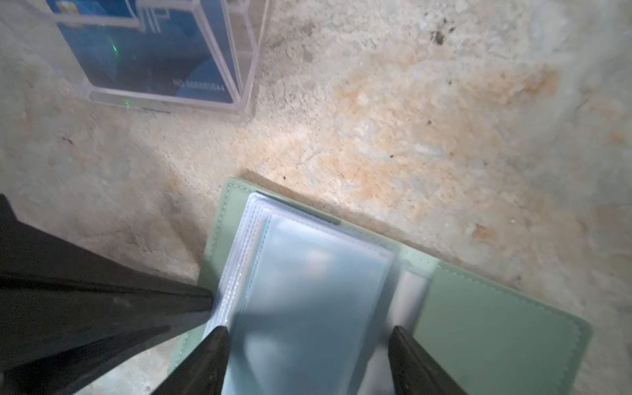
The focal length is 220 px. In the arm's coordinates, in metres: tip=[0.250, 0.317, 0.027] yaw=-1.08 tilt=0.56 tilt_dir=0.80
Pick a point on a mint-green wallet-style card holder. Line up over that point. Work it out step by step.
Mint-green wallet-style card holder: pixel (488, 332)
Spot straight below the gripper: (303, 337)
Error right in the image ≈ 0.076 m
Error up in the image ≈ 0.004 m
Image right, in the arm's axes = (cos(yaw), sin(yaw)) = (cos(-1.08), sin(-1.08)) = (0.471, -0.882)
Image up, in the arm's axes = (-sin(yaw), cos(yaw)) = (0.882, 0.471)
Move = error right * image right + error up * image up = 0.076 * (0.471, -0.882) + 0.004 * (0.882, 0.471) = (0.039, -0.065) m
New position = tip + move = (0.250, 0.317) + (0.039, -0.065) = (0.289, 0.252) m
Length of the move = sqrt(0.039^2 + (-0.065)^2) = 0.076 m
Lined up already (within 0.02 m)? 0.076 >= 0.02, so no
